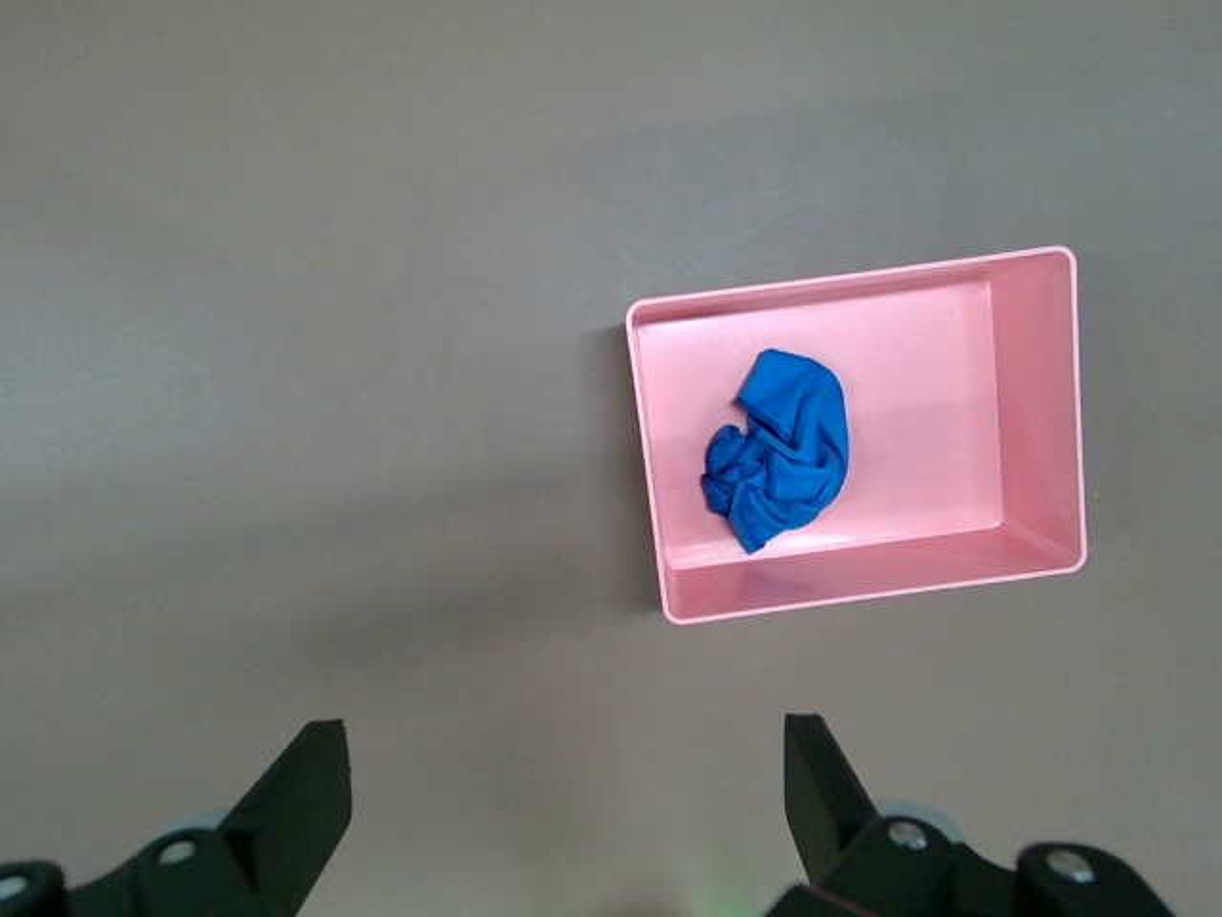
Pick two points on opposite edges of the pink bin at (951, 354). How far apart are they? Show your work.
Actual size ≈ 33.5 cm
Opposite edges: (646, 464), (1080, 408)
Size in the image = sqrt((1080 - 646)^2 + (464 - 408)^2) = 438 px
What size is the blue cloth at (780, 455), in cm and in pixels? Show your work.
Actual size ≈ 15.8 cm
Opposite edges: (737, 535), (828, 369)
Size in the image = sqrt((828 - 737)^2 + (535 - 369)^2) = 189 px
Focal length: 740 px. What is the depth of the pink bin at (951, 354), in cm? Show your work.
Depth = focal length * actual size / size in the image = 740 * 33.5 / 438 = 56.6 cm
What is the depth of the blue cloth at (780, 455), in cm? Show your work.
Depth = focal length * actual size / size in the image = 740 * 15.8 / 189 = 61.9 cm
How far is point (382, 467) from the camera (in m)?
0.635
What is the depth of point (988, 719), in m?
0.674
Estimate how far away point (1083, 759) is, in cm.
68.0
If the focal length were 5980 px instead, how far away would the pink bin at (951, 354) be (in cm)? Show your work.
Depth = focal length * actual size / size in the image = 5980 * 33.5 / 438 = 457.4 cm
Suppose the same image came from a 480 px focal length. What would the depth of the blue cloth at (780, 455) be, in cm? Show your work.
Depth = focal length * actual size / size in the image = 480 * 15.8 / 189 = 40.1 cm
